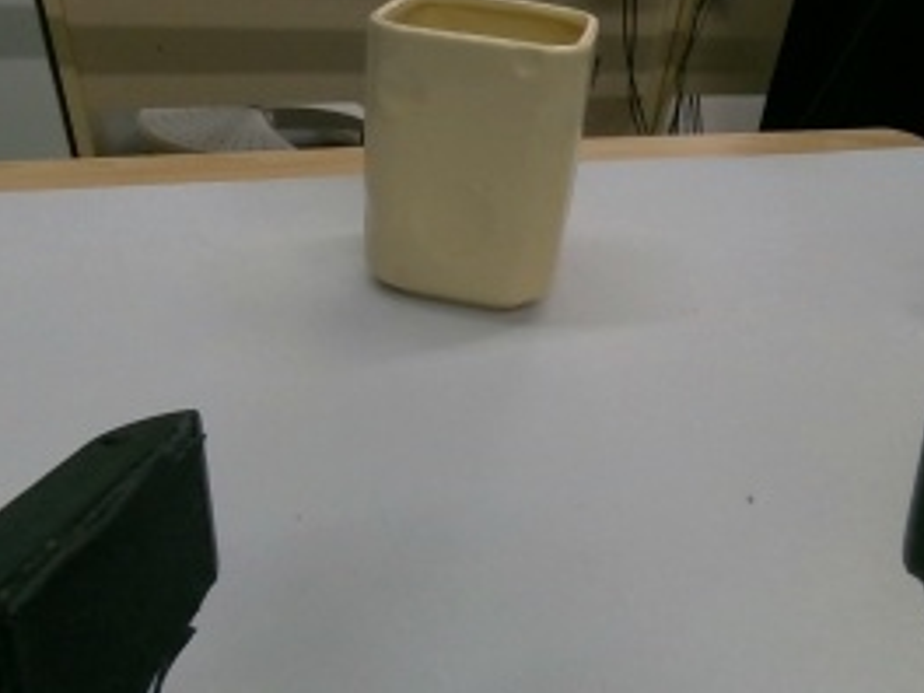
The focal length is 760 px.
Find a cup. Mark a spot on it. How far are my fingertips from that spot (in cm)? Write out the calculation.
Where the fingertips would meet: at (545, 442), depth ≈ 11.4 cm
Cup: at (477, 57), depth ≈ 26.0 cm
Ahead = object depth - fingertip depth = 26.0 - 11.4 = 14.6 cm
Right of the fingertips ≈ -1.1 cm
Down from the fingertips ≈ -12.2 cm
Total distance = √(ahead² + right² + down²) = √(14.6² + (-1.1)² + (-12.2)²) = 19.1 cm
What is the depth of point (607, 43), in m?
1.525
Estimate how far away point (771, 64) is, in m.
1.704
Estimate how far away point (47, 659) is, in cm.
6.1
